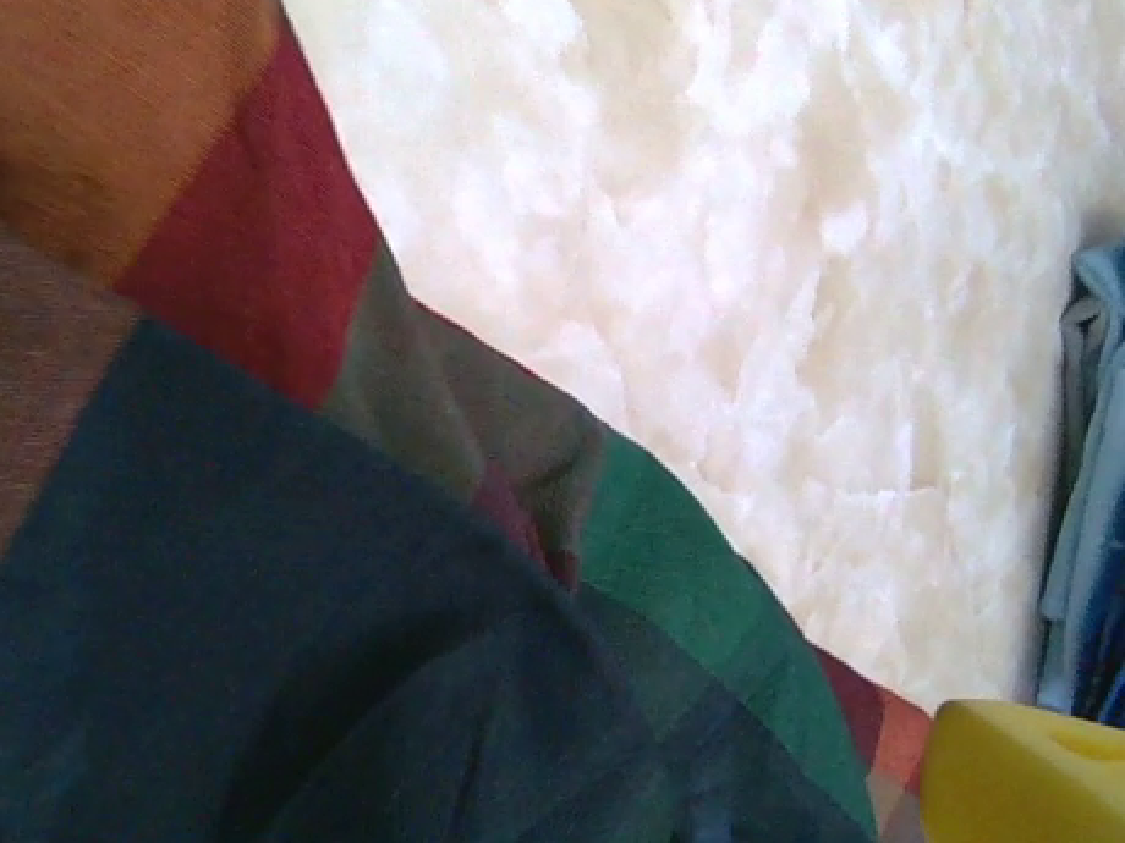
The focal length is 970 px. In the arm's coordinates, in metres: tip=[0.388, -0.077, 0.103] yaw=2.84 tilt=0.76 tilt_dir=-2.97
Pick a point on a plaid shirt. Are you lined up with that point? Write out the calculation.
Plaid shirt: at (280, 678)
Going straight down, the gripper lands at: (197, 599)
Offset right in the image ≈ 0.013 m
Offset up in the image ≈ -0.016 m
Image right, in the arm's axes = (cos(yaw), sin(yaw)) = (cos(2.84), sin(2.84)) = (-0.955, 0.297)
Image up, in the arm's axes = (-sin(yaw), cos(yaw)) = (-0.297, -0.955)
Move = offset right × image right + offset up × image up = 0.013 × (-0.955, 0.297) + (-0.016) × (-0.297, -0.955) = (-0.008, 0.019) m
Goal = tip + move = (0.388, -0.077) + (-0.008, 0.019) = (0.380, -0.058) m
Length of the move = √((-0.008)² + 0.019²) = 0.021 m
Lined up (within 0.02 m)? 0.021 ≥ 0.02, so no
